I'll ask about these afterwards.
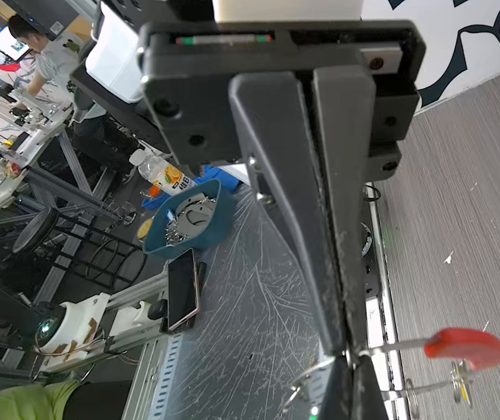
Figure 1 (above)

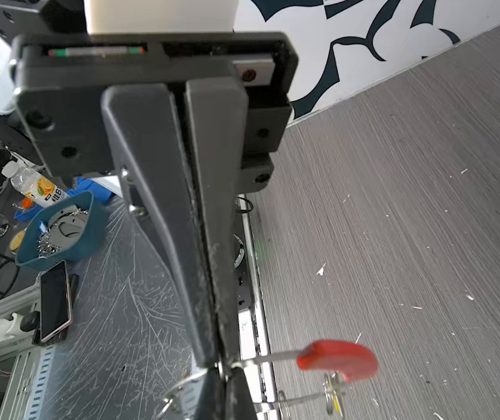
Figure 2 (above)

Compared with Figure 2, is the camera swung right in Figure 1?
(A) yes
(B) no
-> B
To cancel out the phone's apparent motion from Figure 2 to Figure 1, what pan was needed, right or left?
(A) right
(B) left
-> A
